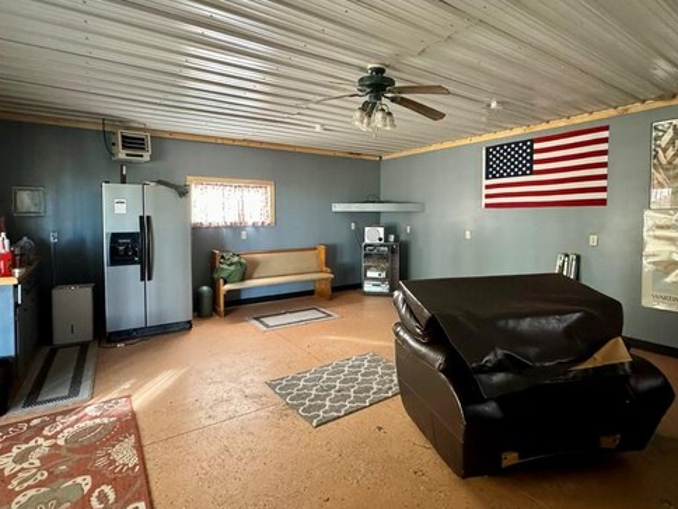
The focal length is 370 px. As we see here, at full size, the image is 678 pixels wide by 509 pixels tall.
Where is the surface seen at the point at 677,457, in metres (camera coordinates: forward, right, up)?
(2.34, 2.03, -1.20)

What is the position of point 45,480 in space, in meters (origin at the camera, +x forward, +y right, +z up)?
(2.07, -1.62, -1.23)

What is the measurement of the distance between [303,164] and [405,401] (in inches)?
183

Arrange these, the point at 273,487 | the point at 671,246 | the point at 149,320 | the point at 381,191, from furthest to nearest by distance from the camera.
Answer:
1. the point at 381,191
2. the point at 149,320
3. the point at 671,246
4. the point at 273,487

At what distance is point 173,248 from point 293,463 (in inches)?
125

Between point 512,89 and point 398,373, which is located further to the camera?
point 512,89

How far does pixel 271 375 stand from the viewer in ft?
11.3

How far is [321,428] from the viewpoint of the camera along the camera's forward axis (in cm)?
262

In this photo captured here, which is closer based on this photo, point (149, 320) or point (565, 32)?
point (565, 32)

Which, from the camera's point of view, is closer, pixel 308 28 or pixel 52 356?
pixel 308 28

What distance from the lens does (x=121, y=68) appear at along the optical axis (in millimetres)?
2735

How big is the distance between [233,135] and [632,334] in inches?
218

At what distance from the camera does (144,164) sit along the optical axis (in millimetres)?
4905

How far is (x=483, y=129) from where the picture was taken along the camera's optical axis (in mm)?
4981

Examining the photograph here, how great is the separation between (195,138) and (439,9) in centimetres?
412

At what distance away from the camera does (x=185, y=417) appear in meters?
2.75

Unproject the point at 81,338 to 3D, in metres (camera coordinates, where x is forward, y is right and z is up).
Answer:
(4.21, -2.96, -0.95)

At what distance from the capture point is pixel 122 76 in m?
2.91

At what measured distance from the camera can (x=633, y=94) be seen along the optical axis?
11.7ft

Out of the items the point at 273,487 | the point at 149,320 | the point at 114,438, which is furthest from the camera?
the point at 149,320

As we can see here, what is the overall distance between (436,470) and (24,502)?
218 cm

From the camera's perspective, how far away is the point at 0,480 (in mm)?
2068

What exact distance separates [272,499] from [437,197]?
5.18 meters
